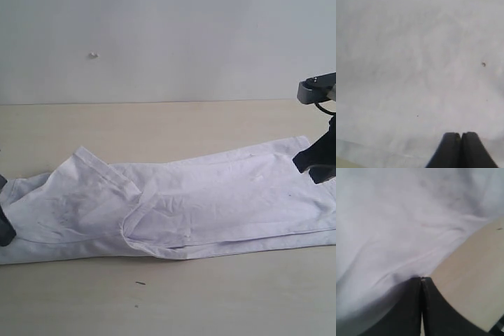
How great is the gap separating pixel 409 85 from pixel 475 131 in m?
0.060

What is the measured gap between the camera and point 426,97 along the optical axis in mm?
218

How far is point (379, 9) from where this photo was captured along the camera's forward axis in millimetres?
221

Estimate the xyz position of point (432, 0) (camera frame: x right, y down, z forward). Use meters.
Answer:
(0.009, -0.062, 0.214)

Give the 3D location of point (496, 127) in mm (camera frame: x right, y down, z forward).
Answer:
(55, 32, 208)

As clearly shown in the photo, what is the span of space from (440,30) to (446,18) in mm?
10

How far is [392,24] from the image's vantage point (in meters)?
0.220

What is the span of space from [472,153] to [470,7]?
14.0 cm

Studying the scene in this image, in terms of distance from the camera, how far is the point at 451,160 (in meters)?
0.092

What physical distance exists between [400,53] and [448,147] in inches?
5.12

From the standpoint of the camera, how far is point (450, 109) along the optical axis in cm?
21.4

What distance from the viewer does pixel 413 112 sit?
220 millimetres

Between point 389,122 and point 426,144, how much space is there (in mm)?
32

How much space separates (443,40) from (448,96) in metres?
0.042

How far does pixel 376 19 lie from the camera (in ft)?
0.729

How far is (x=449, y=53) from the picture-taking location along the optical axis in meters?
0.214

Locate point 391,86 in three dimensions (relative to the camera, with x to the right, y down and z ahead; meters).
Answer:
(-0.021, 0.002, 0.223)

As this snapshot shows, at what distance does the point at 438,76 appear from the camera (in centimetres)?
21.6
